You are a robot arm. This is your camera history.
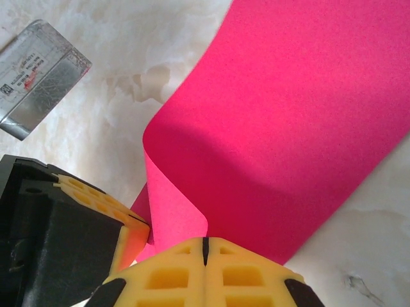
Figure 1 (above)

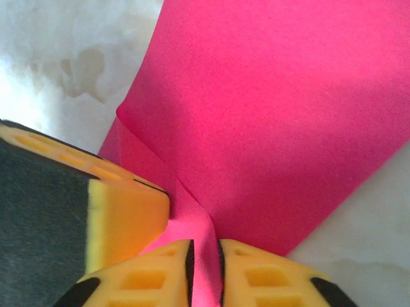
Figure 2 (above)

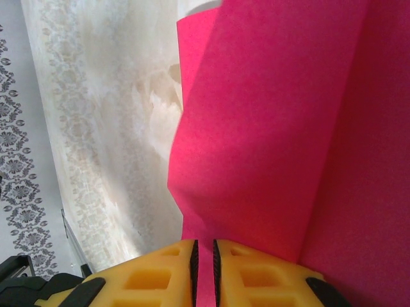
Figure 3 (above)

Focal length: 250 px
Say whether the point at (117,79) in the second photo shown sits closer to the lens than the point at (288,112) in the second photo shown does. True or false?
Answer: false
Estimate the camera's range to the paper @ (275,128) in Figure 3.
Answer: approximately 70 mm
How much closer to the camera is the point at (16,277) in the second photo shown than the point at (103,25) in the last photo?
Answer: 89 mm
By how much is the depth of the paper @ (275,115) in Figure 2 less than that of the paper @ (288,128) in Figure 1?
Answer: 33 mm
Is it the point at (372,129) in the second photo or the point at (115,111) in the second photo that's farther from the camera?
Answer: the point at (115,111) in the second photo
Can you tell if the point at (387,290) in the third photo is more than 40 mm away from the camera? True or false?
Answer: true
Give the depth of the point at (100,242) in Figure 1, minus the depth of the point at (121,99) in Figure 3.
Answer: -34 mm
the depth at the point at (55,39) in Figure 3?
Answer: approximately 275 mm
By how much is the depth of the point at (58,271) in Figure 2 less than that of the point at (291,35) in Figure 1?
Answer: 49 mm
